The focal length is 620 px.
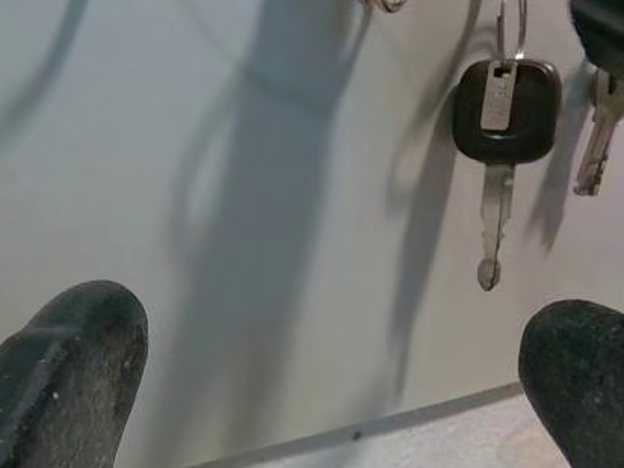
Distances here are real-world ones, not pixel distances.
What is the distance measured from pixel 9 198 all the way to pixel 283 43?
0.283 ft

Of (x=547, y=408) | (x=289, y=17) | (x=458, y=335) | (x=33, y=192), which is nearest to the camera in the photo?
(x=547, y=408)

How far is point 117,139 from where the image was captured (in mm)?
163

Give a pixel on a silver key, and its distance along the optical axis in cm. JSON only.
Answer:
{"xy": [599, 133], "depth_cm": 24.0}

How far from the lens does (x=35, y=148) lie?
0.15 meters

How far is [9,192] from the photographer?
0.15 meters

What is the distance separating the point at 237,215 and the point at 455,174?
0.08 metres

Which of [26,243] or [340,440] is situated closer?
[26,243]

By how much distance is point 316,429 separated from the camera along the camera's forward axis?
228mm

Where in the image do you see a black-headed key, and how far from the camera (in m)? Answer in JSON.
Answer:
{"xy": [503, 115], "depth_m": 0.201}

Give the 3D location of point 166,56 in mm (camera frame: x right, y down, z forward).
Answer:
(-39, -47, 164)

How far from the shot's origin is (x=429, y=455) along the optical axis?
26.6cm

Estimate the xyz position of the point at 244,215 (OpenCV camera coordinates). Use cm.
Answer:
(-2.1, -0.6, 18.7)

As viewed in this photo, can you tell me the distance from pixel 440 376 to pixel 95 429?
19.6 centimetres

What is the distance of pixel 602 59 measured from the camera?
0.14 m

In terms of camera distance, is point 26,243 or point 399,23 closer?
point 26,243

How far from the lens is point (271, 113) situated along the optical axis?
18.3 centimetres

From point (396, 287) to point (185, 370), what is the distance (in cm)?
8.3

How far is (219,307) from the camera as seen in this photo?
0.19m
